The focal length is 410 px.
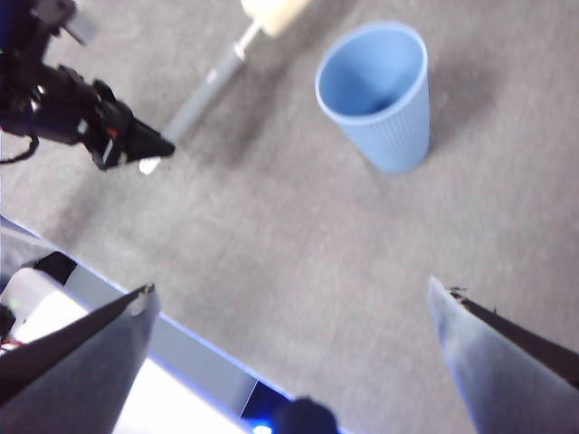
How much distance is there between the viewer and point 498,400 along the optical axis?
9.7 cm

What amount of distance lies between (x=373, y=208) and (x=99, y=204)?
1.201 feet

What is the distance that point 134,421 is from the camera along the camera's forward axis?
41.0 centimetres

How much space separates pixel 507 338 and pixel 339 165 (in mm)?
321

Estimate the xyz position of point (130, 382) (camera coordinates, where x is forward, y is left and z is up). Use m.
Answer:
(0.111, 0.045, -0.045)

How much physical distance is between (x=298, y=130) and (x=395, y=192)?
0.135 metres

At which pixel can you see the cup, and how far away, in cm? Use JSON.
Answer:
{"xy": [376, 94], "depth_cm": 36.6}

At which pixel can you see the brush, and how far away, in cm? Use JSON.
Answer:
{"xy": [213, 81], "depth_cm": 52.6}

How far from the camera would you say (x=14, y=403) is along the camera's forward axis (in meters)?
0.070

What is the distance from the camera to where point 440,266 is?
332 mm

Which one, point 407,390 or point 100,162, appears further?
point 100,162

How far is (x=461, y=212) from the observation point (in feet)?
1.115

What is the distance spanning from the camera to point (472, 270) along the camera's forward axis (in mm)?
321

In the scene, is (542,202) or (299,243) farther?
(299,243)

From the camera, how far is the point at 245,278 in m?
0.405

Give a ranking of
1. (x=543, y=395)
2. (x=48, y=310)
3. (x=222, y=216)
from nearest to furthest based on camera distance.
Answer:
(x=543, y=395) → (x=222, y=216) → (x=48, y=310)

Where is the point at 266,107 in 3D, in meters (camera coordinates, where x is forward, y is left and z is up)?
(0.475, 0.035, 0.127)

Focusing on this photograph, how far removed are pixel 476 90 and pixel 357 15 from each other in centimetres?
17.4

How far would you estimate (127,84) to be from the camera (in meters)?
0.605
